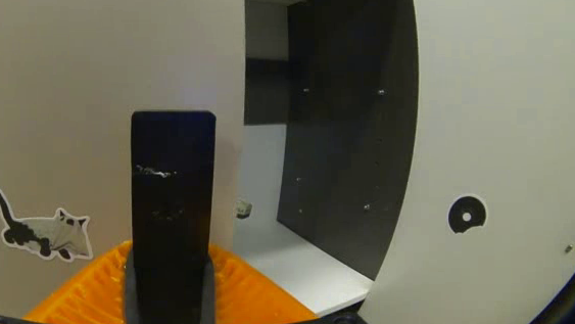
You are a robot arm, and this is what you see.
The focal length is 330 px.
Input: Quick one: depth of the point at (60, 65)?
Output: 11.3 centimeters
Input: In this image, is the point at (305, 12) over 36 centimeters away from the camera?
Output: Yes
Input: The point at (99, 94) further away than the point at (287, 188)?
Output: No
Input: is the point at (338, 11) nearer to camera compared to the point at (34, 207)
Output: No
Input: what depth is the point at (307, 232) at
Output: 54.2 centimeters
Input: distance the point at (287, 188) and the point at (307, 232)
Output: 9.9 centimeters
